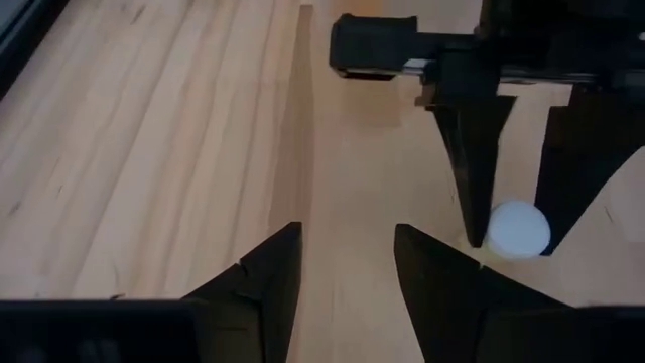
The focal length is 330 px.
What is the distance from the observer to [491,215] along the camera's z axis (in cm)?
15.1

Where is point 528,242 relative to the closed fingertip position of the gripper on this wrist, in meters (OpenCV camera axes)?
(0.081, 0.007, 0.035)

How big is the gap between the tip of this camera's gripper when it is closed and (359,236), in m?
0.103

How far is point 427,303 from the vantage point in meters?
0.081

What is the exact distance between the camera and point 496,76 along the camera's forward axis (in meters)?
0.128

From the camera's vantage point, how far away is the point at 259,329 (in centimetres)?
6.0

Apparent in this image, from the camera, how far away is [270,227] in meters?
0.215

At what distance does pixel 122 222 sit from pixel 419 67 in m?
0.208

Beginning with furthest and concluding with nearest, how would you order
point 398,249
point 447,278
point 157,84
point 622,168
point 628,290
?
point 157,84 → point 622,168 → point 628,290 → point 398,249 → point 447,278

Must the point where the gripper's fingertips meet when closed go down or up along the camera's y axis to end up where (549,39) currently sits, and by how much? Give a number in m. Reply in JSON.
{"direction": "up", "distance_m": 0.075}

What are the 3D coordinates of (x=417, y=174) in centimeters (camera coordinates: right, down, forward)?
(6.6, -0.7, 23.1)

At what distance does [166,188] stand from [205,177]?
27 mm

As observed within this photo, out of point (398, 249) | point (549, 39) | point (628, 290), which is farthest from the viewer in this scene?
point (628, 290)

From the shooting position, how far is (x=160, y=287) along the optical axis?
0.648 feet

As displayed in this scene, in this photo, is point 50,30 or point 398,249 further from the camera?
point 50,30

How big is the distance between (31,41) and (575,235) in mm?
475

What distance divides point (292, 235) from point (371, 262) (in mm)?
120

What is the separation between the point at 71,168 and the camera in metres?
0.239

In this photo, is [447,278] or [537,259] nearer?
[447,278]

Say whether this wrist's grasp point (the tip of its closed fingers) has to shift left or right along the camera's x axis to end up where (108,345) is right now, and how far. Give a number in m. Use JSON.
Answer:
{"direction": "left", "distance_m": 0.034}

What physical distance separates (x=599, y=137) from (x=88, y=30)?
409 mm

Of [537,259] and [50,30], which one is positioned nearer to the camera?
[537,259]

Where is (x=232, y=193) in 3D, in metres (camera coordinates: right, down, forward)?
(-0.064, 0.006, 0.227)

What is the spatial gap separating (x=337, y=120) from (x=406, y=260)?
0.176 metres

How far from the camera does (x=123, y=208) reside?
22.3 centimetres

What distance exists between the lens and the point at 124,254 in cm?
20.8

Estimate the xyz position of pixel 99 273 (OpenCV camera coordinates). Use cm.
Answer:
(-14.1, 5.6, 20.2)
